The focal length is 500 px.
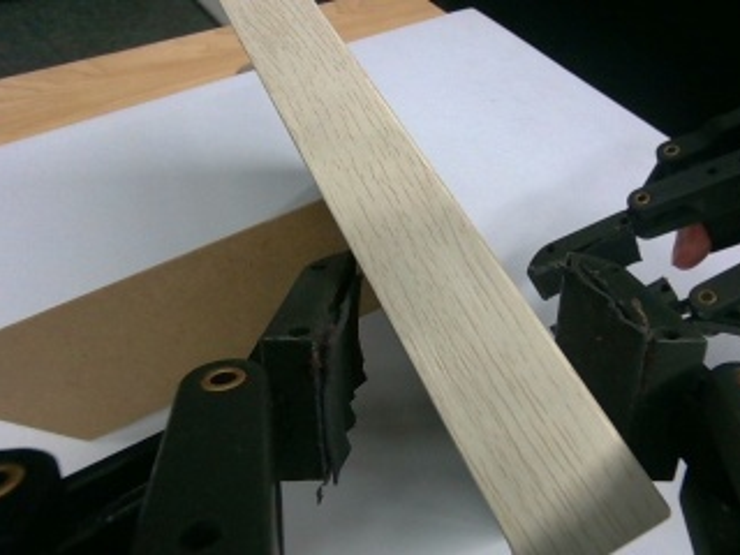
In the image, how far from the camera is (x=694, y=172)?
0.16 metres

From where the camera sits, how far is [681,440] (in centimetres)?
7.2

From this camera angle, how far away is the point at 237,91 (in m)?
0.40

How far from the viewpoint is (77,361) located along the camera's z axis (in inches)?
9.21

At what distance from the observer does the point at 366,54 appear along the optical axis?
0.46 meters

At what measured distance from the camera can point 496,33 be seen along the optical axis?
0.52m

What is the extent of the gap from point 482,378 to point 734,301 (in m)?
0.11

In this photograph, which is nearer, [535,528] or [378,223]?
[535,528]

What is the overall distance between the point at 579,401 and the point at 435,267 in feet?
0.10

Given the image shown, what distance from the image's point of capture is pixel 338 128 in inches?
4.25

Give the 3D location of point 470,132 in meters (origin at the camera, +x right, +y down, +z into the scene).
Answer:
(0.083, -0.119, 0.407)

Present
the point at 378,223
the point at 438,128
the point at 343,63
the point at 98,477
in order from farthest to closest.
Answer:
1. the point at 438,128
2. the point at 343,63
3. the point at 378,223
4. the point at 98,477

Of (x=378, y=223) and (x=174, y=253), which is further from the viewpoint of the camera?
(x=174, y=253)

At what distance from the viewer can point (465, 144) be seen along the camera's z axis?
396 millimetres

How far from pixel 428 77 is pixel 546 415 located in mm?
427

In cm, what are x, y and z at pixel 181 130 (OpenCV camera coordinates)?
(-13.1, -10.3, 36.3)

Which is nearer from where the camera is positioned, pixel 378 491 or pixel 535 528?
pixel 535 528

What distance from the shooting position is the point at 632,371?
7.4cm

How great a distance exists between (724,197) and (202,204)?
27.9 centimetres

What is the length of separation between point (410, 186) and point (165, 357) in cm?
18.4

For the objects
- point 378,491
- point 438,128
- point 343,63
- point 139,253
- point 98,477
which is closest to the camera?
point 98,477

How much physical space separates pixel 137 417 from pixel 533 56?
0.47 m

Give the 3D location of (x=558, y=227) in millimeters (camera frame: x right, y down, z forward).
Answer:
(137, -36, 354)
